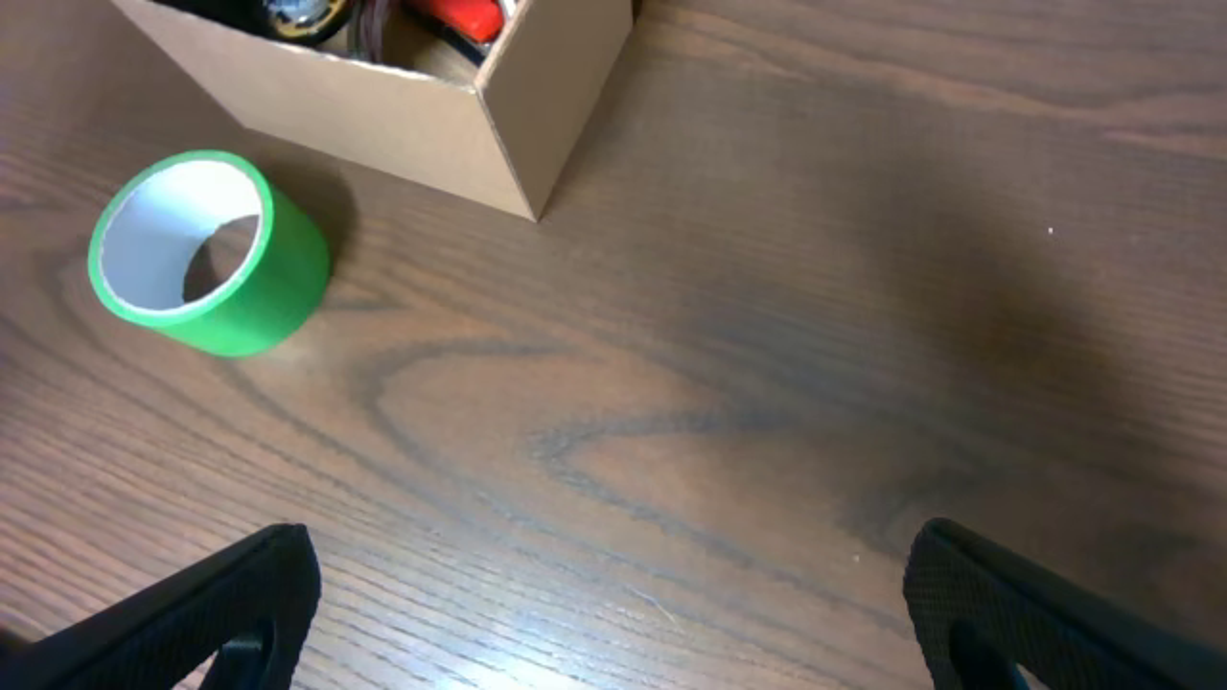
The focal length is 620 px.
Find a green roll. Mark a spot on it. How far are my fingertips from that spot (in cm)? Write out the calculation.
Where the fingertips would meet: at (606, 570), depth ≈ 9.5 cm
Green roll: at (202, 190), depth ≈ 30.8 cm
Ahead = object depth − fingertip depth = 30.8 − 9.5 = 21.3 cm
Right of the fingertips ≈ -20.2 cm
Down from the fingertips ≈ -11.1 cm
Straight-line distance = √(ahead² + right² + down²) = √(21.3² + (-20.2)² + (-11.1)²) = 31.4 cm
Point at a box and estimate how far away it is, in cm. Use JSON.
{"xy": [474, 140], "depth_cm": 25.9}
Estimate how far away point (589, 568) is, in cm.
26.4
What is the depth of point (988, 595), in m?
0.075
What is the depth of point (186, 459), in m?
0.298
